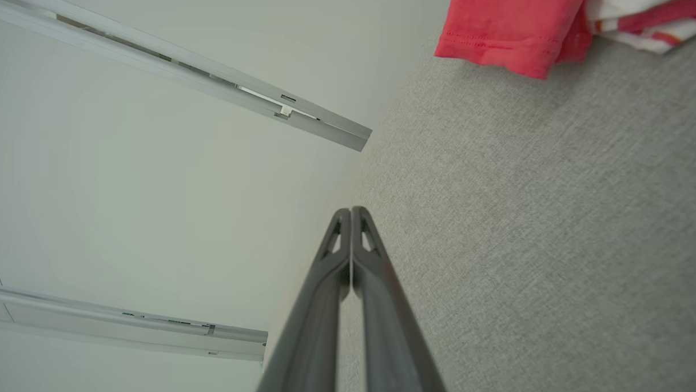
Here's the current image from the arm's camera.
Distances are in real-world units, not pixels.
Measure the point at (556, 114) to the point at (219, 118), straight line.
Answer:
0.720 metres.
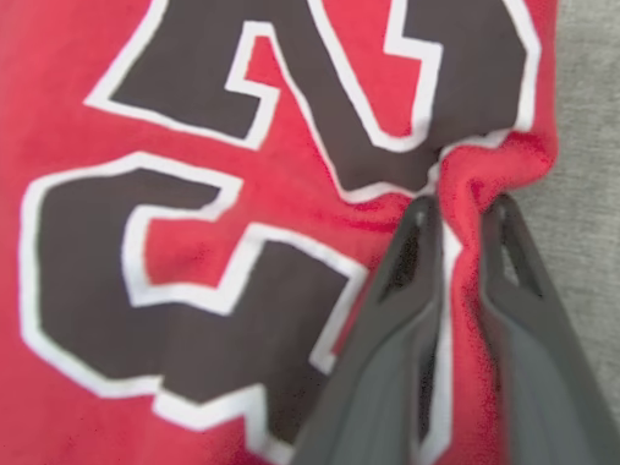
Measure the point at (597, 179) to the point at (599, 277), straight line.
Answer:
0.020 metres.
